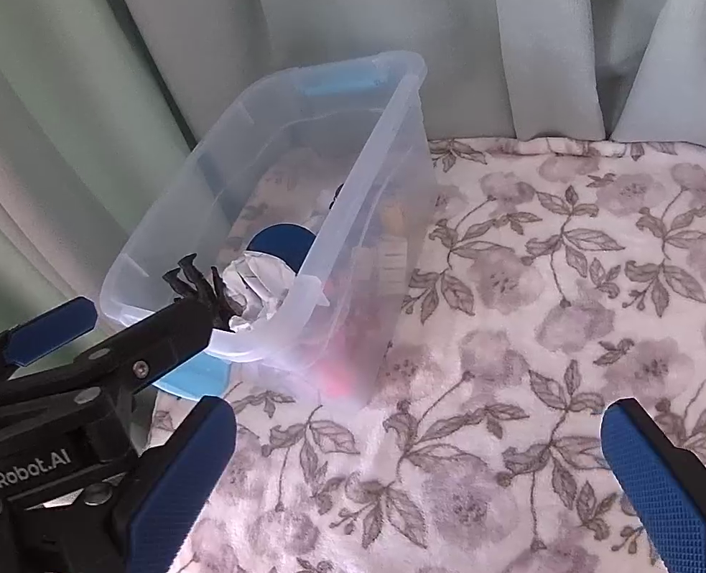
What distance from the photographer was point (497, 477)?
28.2 centimetres

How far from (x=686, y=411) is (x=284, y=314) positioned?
0.287 metres

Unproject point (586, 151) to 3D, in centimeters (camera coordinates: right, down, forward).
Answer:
(24.6, -14.5, 40.7)

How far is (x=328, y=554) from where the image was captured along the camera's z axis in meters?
0.294

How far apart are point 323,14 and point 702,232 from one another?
0.424m

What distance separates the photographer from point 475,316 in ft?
1.195

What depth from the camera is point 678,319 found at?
285mm

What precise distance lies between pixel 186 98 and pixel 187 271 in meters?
0.221

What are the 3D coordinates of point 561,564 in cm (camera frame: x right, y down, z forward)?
(13.1, 18.9, 22.8)

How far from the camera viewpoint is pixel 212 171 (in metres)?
0.406

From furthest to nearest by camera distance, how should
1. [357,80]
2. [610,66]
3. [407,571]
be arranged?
[357,80] → [610,66] → [407,571]

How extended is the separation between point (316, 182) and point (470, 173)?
193mm

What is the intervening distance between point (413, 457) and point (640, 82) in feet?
1.176

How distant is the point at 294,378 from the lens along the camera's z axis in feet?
1.195

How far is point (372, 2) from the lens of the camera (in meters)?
0.346

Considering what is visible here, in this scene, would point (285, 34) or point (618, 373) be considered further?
point (285, 34)

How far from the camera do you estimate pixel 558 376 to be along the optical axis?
305 millimetres

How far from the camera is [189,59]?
0.407m

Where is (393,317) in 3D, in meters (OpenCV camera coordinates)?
(0.035, 0.027, 0.383)

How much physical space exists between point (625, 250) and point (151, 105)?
19.42 inches

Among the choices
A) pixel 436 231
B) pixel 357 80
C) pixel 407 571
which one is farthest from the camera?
pixel 436 231

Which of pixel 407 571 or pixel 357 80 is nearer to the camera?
pixel 407 571

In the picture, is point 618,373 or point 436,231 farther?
point 436,231
